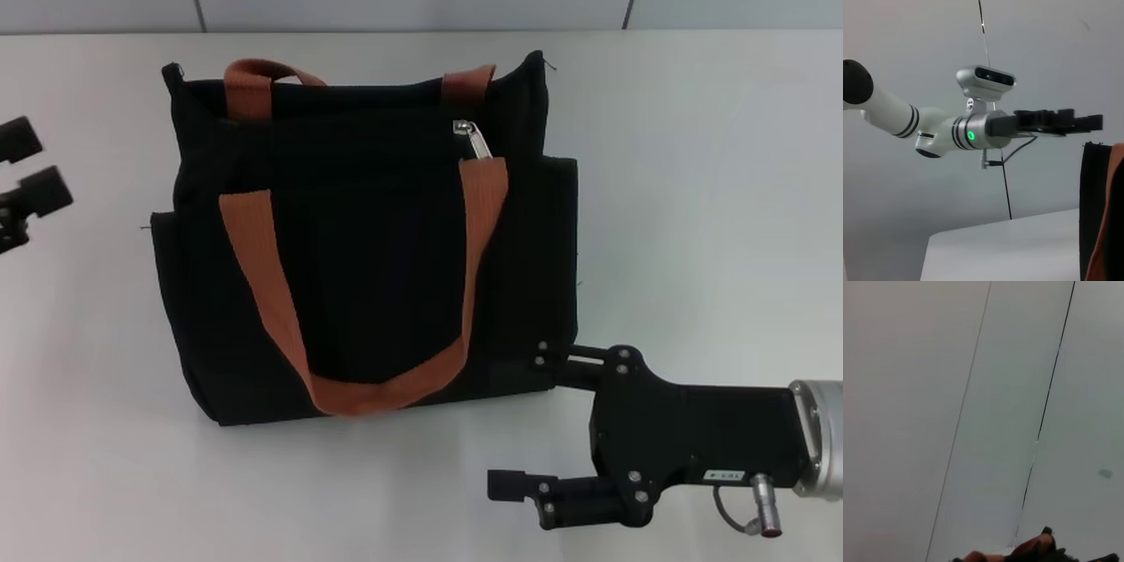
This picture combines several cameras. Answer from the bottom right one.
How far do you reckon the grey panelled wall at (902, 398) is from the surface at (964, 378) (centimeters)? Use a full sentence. The actual distance between the grey panelled wall at (902, 398) and the surface at (964, 378) is close to 15.7 cm.
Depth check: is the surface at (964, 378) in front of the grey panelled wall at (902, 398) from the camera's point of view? No.
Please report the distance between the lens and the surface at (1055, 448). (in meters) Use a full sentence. From where the picture was taken, the surface at (1055, 448) is about 0.979 m away.
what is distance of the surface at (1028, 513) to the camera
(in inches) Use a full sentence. In camera coordinates, the surface at (1028, 513) has a depth of 38.8 in.
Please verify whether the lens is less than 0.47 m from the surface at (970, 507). No.
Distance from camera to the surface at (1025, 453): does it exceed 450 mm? Yes.
